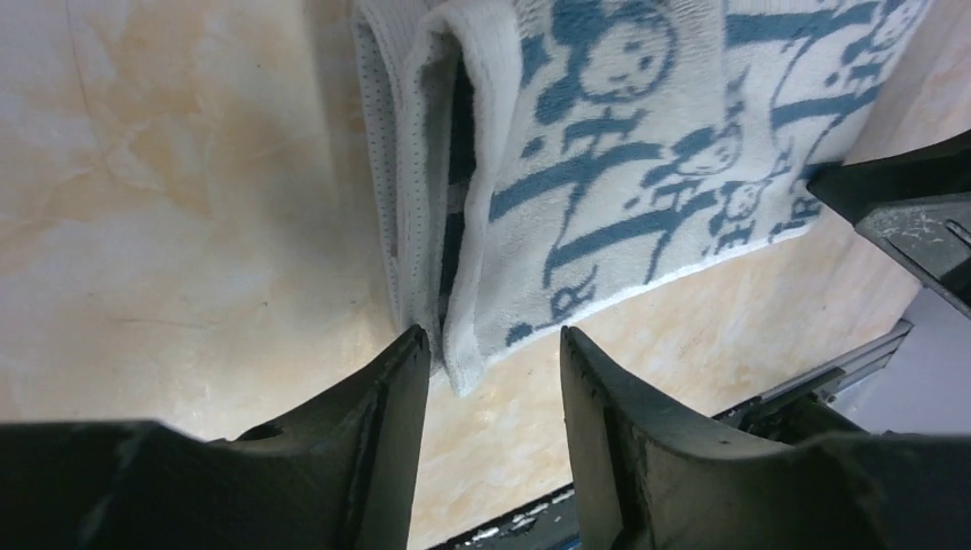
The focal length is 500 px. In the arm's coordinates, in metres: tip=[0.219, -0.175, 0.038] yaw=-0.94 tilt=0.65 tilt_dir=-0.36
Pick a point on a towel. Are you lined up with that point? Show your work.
Towel: pixel (605, 134)
Going straight down, the gripper lands at: (472, 317)
Error right in the picture ≈ 0.048 m
Error up in the picture ≈ 0.053 m
Picture right, in the arm's axes = (cos(yaw), sin(yaw)) = (cos(-0.94), sin(-0.94)) = (0.590, -0.808)
Picture up, in the arm's axes = (-sin(yaw), cos(yaw)) = (0.808, 0.590)
Move = error right · picture right + error up · picture up = 0.048 · (0.590, -0.808) + 0.053 · (0.808, 0.590) = (0.071, -0.008) m
Goal = tip + move = (0.219, -0.175) + (0.071, -0.008) = (0.290, -0.183) m
Distance to move = √(0.071² + (-0.008)²) = 0.071 m
Lined up (within 0.02 m)? 0.071 ≥ 0.02, so no
